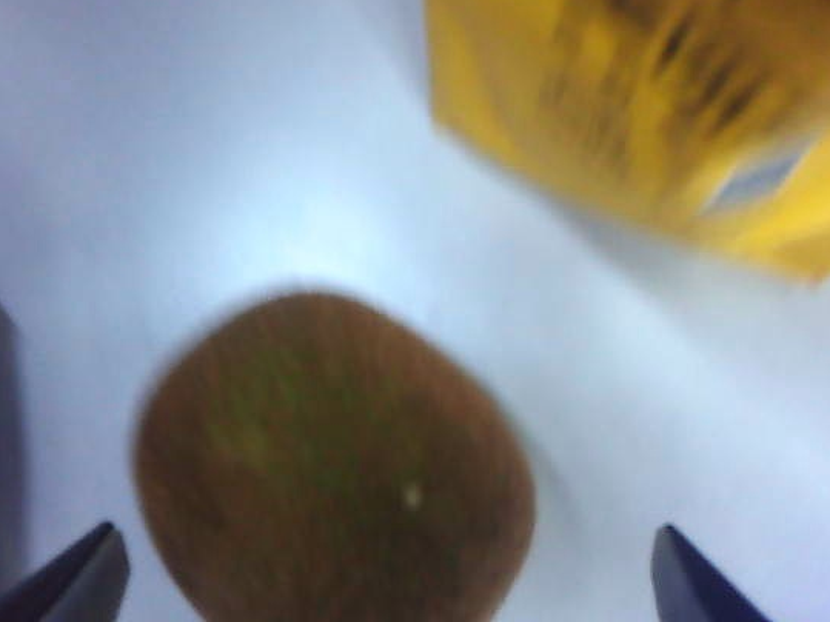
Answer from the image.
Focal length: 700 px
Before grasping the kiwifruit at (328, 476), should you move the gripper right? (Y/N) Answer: N.
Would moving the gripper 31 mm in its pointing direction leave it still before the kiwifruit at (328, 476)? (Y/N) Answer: N.
